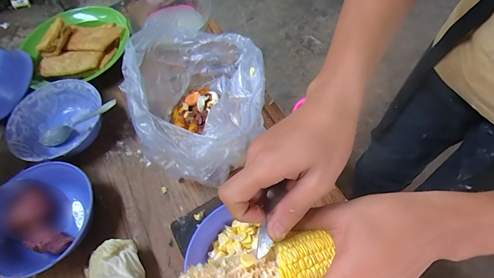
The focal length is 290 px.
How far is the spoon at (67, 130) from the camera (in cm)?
46.6
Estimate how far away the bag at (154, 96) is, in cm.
42.2
